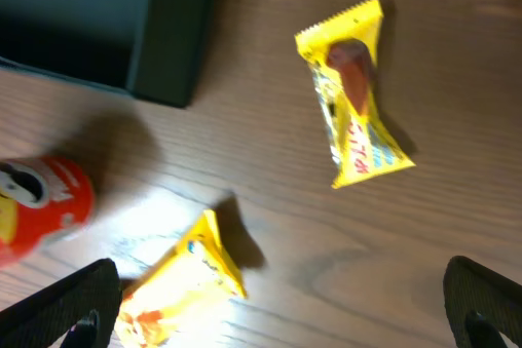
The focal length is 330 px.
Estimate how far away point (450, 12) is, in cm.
22.5
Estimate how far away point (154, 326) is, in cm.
24.0
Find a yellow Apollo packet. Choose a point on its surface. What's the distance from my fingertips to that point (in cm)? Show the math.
Where the fingertips would meet: at (275, 284), depth: about 9.5 cm
Yellow Apollo packet: at (337, 43), depth: about 20.6 cm
Ahead = object depth - fingertip depth = 20.6 - 9.5 = 11.1 cm
Right of the fingertips: about 3.8 cm
Down from the fingertips: about -10.8 cm
Distance = sqrt(ahead^2 + right^2 + down^2) = sqrt(11.1^2 + 3.8^2 + (-10.8)^2) = 15.9 cm
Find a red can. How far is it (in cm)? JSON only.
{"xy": [23, 199], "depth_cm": 19.1}
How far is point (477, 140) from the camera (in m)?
0.23
